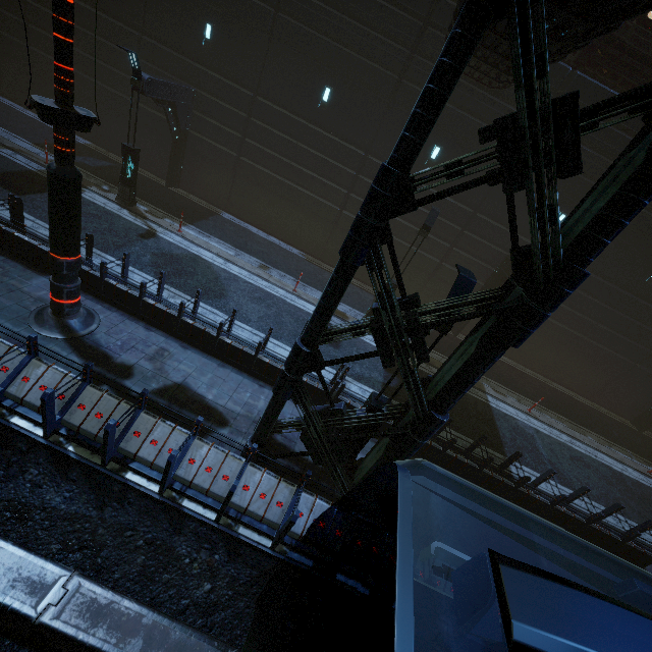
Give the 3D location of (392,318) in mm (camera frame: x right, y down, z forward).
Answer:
(1031, -118, 5035)

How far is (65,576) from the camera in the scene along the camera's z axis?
5172mm

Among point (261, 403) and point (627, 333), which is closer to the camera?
point (261, 403)

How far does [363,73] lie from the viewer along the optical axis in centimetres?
1421

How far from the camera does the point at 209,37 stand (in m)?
14.9

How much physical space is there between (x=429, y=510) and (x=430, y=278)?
12.5m

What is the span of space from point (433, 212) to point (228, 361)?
9147 mm

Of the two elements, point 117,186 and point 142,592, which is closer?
point 142,592

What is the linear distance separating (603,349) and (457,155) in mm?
13037

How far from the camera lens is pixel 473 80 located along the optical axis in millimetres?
13586

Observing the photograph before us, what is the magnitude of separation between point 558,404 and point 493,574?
724 inches

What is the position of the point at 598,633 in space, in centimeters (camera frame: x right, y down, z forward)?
(178, 201, 213)

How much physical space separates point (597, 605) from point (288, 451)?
6645 millimetres

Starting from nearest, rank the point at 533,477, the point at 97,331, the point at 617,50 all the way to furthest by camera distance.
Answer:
the point at 97,331, the point at 533,477, the point at 617,50

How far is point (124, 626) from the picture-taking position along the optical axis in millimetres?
5020

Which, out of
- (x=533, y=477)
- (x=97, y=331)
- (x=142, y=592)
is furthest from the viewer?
(x=533, y=477)

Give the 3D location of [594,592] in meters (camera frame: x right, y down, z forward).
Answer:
(1.97, 1.96, 2.39)

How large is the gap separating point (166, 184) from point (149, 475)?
16433 millimetres

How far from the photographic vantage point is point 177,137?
16.5 meters

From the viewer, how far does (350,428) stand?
729 centimetres

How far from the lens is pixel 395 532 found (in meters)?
2.52

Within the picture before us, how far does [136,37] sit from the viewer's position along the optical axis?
15.4m
